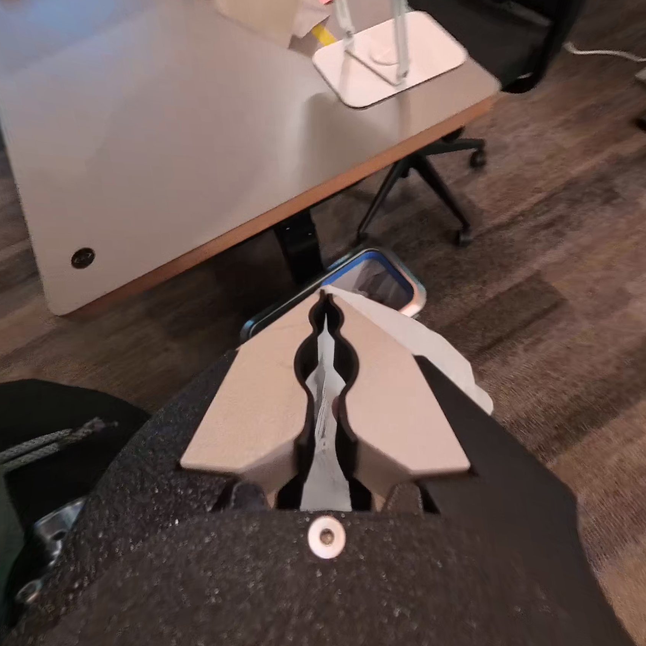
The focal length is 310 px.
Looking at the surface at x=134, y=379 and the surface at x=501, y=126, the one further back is the surface at x=501, y=126.
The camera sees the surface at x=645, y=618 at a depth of seventy-six centimetres.
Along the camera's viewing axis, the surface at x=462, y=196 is one hundred twenty-three centimetres out.
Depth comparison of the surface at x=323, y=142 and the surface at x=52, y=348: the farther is the surface at x=52, y=348.
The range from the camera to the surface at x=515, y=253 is one hundred twelve centimetres.
